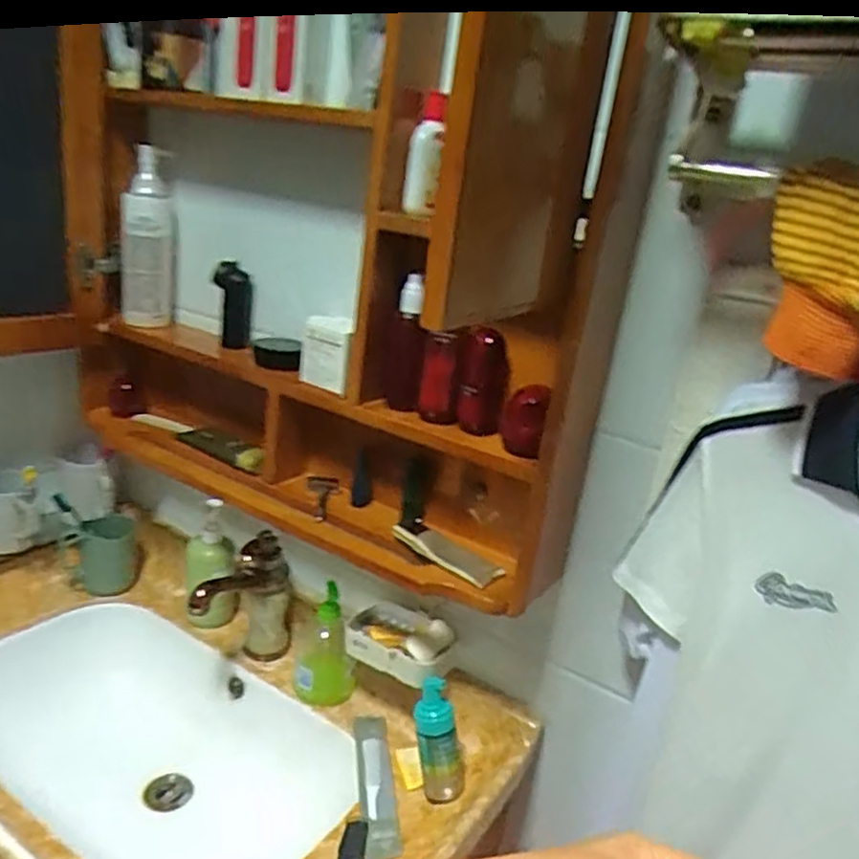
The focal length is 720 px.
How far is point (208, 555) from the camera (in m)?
1.126
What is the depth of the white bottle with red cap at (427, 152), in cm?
73.6
